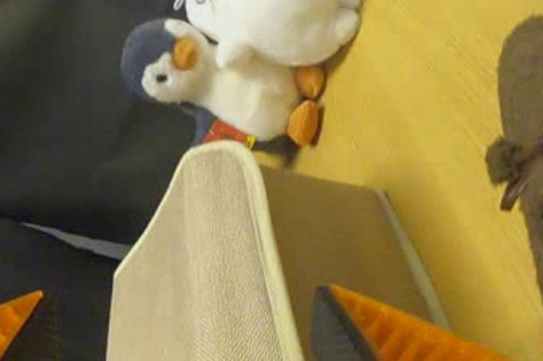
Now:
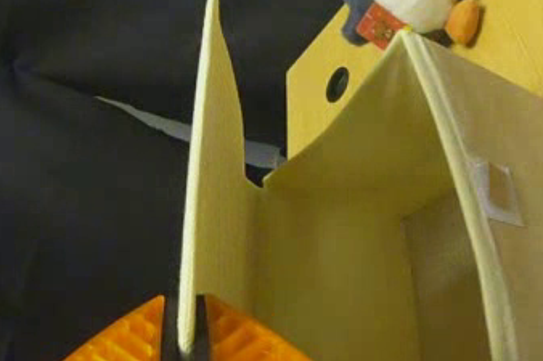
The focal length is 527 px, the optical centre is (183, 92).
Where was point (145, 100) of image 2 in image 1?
[69, 224]
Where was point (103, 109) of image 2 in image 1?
[32, 235]
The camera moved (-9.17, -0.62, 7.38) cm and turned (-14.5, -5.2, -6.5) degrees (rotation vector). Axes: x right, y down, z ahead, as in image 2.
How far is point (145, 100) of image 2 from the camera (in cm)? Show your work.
Same point in image 1: (69, 224)
Lens distortion: too large to triangulate
Estimated depth ≈ 114.0 cm
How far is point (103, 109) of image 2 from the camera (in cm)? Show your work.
Same point in image 1: (32, 235)
Lens distortion: too large to triangulate
Estimated depth ≈ 110.9 cm
